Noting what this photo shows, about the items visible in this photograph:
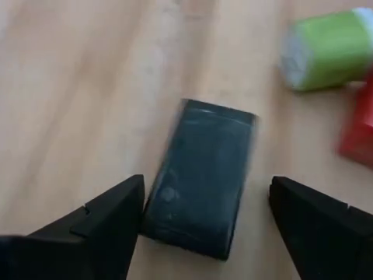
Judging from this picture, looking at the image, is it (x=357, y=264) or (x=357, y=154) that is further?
(x=357, y=154)

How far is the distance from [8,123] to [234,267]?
128mm

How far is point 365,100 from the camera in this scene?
104 mm

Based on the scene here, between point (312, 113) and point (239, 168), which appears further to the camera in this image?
point (312, 113)

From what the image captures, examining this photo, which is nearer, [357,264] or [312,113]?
[357,264]

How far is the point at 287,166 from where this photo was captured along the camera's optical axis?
11.0 centimetres

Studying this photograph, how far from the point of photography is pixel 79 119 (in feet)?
0.412

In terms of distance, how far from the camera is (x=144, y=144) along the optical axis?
4.63 inches

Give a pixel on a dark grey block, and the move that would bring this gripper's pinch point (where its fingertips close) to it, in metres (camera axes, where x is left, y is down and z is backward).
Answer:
(200, 189), offset (0.003, -0.001, 0.018)

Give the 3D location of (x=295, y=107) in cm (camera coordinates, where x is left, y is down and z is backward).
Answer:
(-5.2, -1.5, -12.2)

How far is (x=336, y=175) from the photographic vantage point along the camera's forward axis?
10.7cm

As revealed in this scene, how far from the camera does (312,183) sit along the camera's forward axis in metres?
0.106

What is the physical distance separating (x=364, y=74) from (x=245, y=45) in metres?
0.059

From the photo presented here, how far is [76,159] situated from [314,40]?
117 millimetres

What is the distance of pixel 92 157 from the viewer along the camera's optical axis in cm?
11.6

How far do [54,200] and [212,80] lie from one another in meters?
0.095

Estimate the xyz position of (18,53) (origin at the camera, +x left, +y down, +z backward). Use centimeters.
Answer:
(10.1, -5.2, -14.7)

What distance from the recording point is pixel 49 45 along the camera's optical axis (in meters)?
0.149
